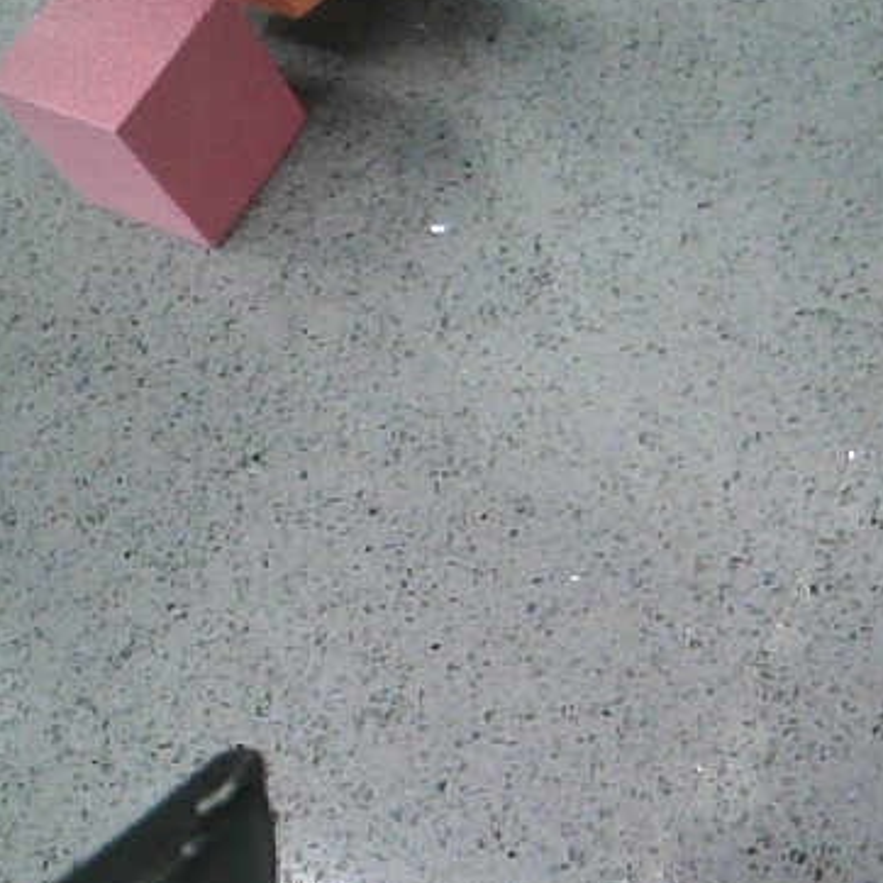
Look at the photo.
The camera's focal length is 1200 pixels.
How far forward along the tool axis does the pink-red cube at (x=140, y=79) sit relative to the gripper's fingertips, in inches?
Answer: Roughly 11.1in.
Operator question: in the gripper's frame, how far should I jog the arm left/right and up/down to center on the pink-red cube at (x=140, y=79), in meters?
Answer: 0.145m left; 0.062m up.
